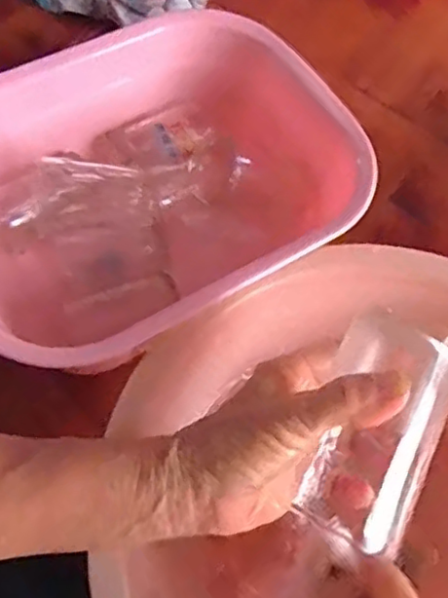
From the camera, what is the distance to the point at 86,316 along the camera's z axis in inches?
18.27

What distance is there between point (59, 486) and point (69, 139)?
32.2cm

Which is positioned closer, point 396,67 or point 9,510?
point 9,510

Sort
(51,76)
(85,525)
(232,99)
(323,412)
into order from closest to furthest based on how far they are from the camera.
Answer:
(323,412), (85,525), (51,76), (232,99)

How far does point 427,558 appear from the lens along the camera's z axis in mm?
436

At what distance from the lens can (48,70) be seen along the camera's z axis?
1.602ft

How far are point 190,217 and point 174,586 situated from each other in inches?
9.73

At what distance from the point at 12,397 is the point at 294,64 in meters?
0.337

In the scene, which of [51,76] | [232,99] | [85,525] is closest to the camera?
[85,525]

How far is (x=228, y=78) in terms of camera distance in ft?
1.758

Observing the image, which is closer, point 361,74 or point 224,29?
point 224,29

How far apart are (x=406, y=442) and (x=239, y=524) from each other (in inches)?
3.50

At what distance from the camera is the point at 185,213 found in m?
0.476

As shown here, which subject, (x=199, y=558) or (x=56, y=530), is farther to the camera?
(x=199, y=558)

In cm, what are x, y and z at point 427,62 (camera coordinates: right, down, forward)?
(21.2, -24.7, 66.3)

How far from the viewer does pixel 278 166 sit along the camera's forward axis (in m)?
0.524

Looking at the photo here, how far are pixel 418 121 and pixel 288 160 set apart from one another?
0.188 metres

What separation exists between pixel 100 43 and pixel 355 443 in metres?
0.356

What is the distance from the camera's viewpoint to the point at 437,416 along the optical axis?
30.8 cm

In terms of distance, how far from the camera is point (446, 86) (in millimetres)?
647

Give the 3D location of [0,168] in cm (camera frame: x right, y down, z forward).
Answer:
(-17.9, -10.4, 50.9)

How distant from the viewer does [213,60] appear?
52.6 centimetres

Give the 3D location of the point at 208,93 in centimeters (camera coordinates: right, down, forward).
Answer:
(-1.3, -17.6, 54.5)
